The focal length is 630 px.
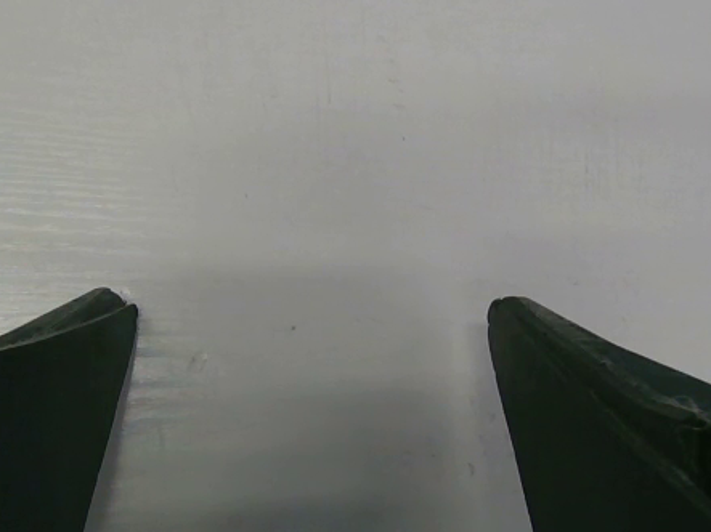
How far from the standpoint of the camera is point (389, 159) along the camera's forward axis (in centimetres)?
17.8

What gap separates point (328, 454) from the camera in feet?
0.504

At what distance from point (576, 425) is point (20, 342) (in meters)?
0.093

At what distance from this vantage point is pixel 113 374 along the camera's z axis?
5.38 inches

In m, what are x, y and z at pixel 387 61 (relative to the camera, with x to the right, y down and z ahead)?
(0.009, -0.061, 0.186)

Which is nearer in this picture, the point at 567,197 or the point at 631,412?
the point at 631,412

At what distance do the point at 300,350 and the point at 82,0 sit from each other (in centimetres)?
11.4

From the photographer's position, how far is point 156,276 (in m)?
0.154

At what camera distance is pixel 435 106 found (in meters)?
0.186

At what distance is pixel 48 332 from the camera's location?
0.112m

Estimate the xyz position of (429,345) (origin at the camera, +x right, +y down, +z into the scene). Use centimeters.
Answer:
(1.9, 2.1, 16.7)

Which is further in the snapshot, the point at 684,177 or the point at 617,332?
the point at 684,177

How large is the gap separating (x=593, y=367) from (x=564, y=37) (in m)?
0.143

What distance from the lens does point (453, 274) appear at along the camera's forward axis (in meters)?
0.174

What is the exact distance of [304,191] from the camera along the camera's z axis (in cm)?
16.9

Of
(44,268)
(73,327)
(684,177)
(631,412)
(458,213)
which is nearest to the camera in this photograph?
(631,412)

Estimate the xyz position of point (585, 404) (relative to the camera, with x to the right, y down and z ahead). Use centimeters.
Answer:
(3.6, 2.2, 10.1)

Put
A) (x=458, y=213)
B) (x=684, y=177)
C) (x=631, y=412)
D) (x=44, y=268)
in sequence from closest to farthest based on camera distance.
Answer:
(x=631, y=412) → (x=44, y=268) → (x=458, y=213) → (x=684, y=177)

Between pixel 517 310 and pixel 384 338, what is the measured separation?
4.1 centimetres

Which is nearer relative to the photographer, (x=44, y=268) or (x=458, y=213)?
(x=44, y=268)

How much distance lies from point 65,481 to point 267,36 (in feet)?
0.419

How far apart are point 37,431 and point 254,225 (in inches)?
3.06

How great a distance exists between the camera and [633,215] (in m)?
0.194
